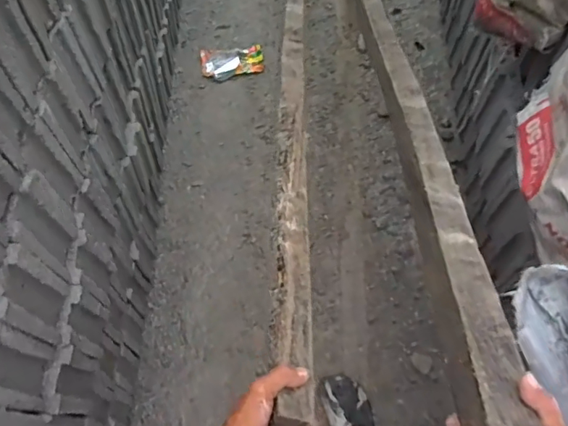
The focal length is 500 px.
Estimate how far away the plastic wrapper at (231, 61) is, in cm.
175.3
